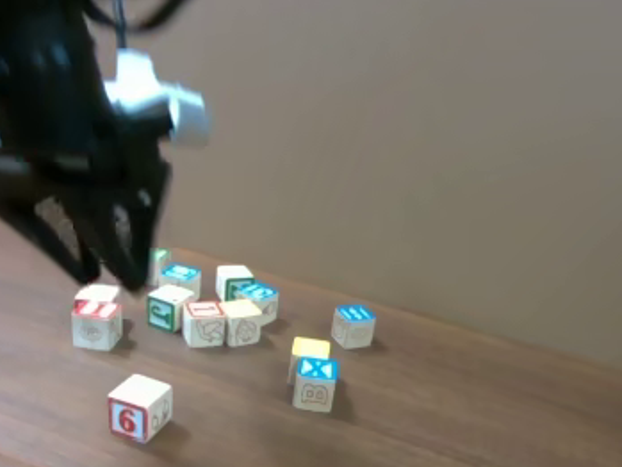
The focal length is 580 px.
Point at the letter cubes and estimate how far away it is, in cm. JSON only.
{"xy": [211, 316], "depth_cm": 49.6}
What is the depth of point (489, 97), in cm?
55.4
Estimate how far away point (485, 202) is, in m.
0.590
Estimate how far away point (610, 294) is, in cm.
59.0
